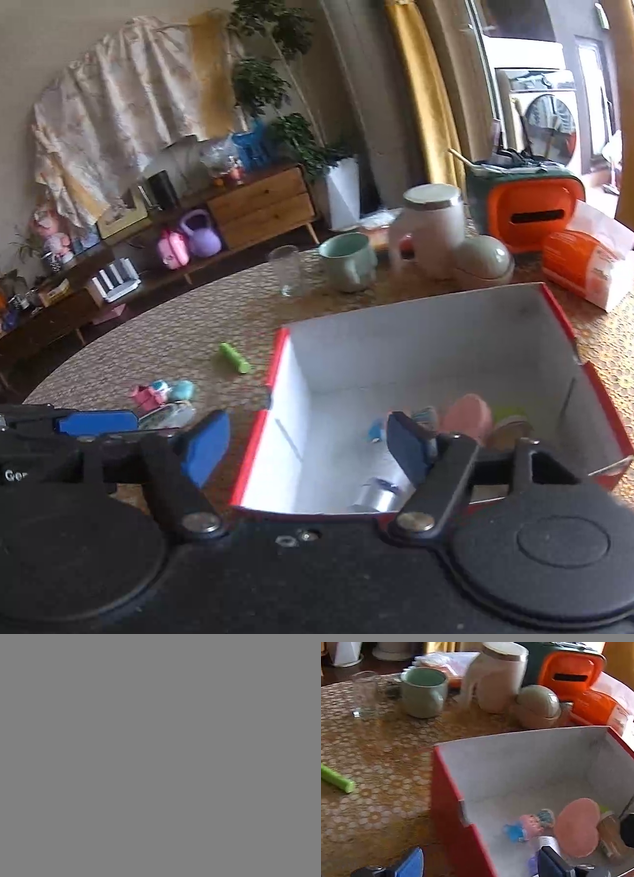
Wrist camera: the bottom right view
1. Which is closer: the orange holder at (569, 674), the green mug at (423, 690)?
It looks like the green mug is nearer.
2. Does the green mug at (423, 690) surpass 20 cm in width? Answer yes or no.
No.
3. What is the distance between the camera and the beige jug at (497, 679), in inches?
Maybe 21.0 in.
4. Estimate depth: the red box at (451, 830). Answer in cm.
31.3 cm.
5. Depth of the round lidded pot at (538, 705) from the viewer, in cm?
Its depth is about 52.5 cm.
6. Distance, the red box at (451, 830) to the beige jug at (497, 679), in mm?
It's about 334 mm.
